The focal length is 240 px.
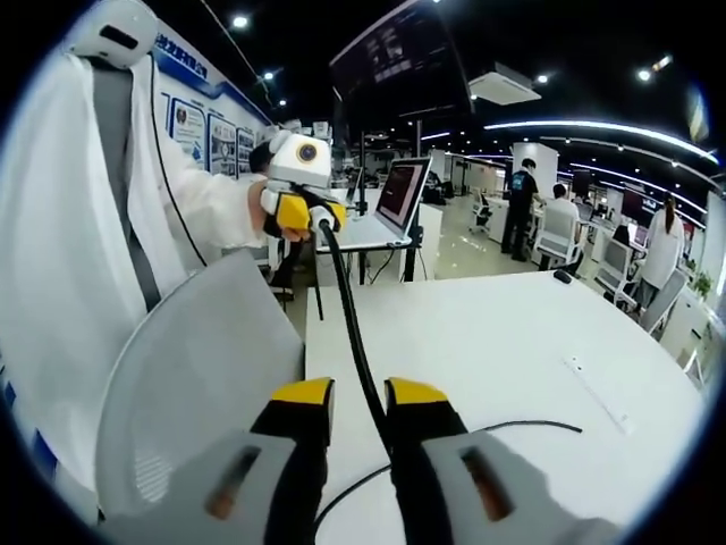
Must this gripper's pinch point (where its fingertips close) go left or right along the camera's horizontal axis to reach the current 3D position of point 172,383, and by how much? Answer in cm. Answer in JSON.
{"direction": "left", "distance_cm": 20.0}

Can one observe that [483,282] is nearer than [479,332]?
No

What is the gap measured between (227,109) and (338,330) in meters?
3.156

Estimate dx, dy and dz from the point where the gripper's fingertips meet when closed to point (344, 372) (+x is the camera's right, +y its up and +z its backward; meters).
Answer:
(-0.038, -0.120, -0.287)

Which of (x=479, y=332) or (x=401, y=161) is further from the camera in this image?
(x=401, y=161)

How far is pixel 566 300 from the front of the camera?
633mm

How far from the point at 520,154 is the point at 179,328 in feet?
21.610

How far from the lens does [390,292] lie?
2.273 feet

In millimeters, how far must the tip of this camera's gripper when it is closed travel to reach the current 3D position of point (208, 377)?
224

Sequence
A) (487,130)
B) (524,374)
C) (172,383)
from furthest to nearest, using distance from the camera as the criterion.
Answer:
(487,130), (524,374), (172,383)

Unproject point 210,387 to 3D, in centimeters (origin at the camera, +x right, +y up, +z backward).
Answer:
(-18.3, -13.7, -22.1)

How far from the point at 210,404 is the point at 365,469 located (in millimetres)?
215

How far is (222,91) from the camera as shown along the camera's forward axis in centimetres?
183.9

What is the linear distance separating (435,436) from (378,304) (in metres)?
0.570

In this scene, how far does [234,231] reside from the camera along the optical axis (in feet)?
1.084

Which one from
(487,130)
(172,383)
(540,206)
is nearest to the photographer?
(172,383)

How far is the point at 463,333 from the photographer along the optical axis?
20.33 inches

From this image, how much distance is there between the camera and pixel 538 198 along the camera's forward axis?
2.604 meters

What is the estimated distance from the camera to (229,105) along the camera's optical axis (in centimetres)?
212.0

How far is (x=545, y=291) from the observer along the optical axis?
2.293ft

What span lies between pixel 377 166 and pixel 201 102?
376.9 cm

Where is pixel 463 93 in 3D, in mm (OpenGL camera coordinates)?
(222, 398, -383)

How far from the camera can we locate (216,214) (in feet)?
1.029

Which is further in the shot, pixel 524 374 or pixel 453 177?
pixel 453 177

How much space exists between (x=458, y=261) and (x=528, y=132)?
168.29 inches

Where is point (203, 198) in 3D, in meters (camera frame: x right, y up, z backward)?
(-0.257, 0.122, -0.310)

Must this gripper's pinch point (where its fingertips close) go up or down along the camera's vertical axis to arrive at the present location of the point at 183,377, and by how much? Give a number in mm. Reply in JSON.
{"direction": "down", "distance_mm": 51}
